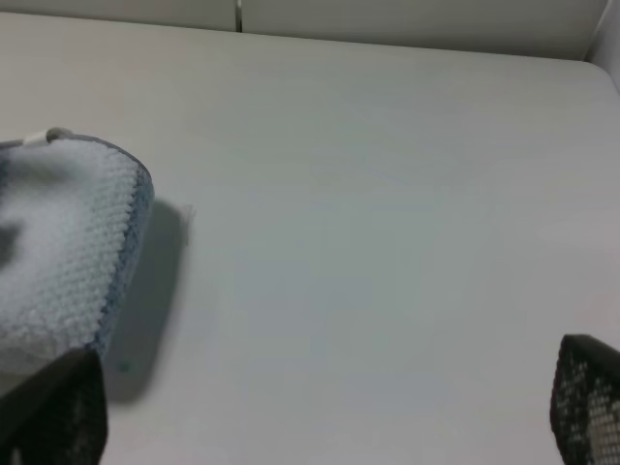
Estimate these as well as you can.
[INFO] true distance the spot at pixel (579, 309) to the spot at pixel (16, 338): 15in
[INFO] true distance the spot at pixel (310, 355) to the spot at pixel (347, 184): 7in
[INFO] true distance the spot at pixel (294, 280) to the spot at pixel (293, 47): 12in
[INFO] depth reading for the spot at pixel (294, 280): 18in
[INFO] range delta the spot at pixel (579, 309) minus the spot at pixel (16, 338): 4in
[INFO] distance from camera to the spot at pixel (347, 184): 20in
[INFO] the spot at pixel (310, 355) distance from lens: 16in
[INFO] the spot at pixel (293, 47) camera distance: 26in
